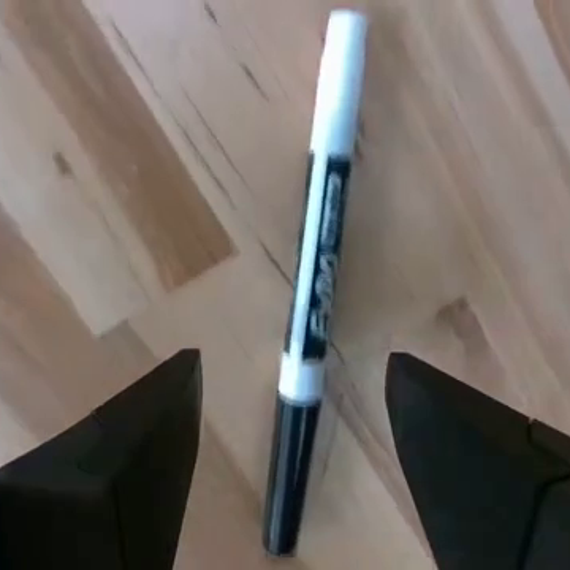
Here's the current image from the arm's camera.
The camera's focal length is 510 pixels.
How far ahead, along the approach direction, is the black-and-white marker from the gripper fingers? Answer: Estimated 1.9 cm.
In the image from the wrist camera, what shift lines the gripper up on the black-and-white marker? Answer: 0.3 cm to the right and 1.4 cm up in the gripper frame.
